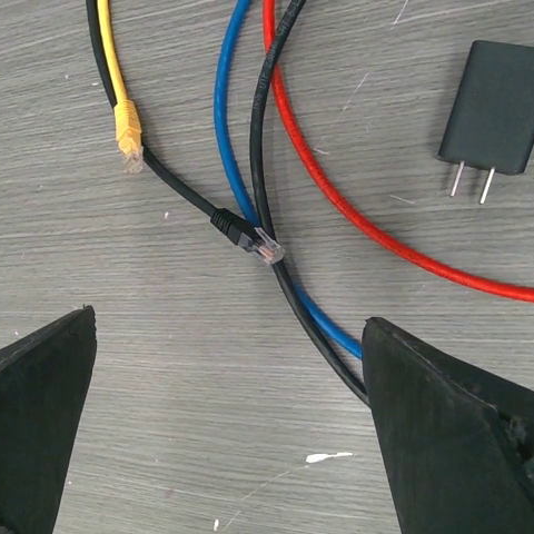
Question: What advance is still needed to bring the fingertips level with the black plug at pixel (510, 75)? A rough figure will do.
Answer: 10 cm

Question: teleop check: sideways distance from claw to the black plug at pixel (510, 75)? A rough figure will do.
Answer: 12 cm to the right

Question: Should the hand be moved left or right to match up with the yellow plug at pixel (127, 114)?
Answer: left

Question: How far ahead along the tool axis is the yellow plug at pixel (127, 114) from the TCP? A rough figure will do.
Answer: 15 cm

